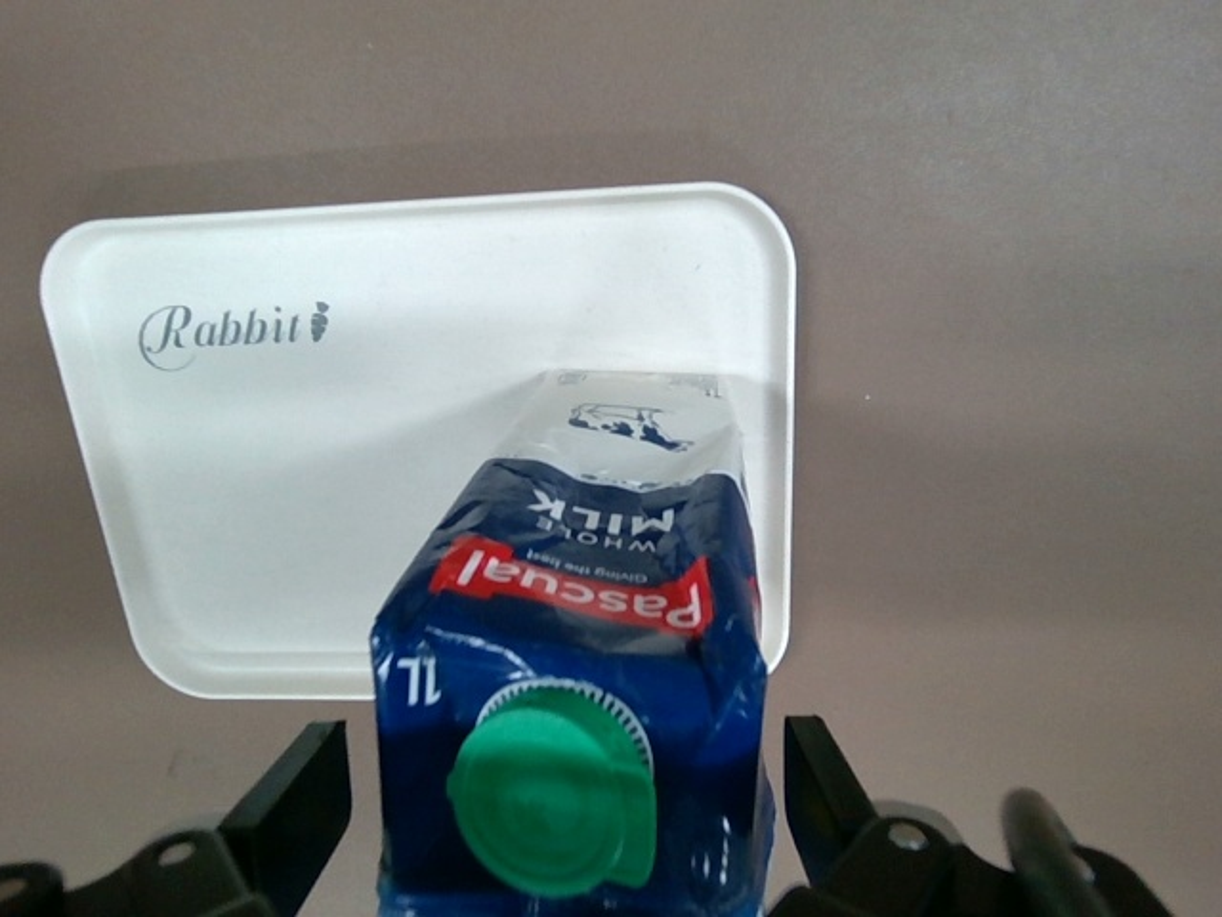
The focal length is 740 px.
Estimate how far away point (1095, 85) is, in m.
0.264
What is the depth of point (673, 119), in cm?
27.8
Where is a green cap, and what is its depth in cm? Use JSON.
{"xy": [556, 791], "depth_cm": 11.6}
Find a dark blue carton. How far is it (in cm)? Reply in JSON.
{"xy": [575, 612], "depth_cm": 13.7}
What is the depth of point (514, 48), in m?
0.274
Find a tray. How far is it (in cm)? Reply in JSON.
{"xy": [384, 461], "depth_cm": 32.0}
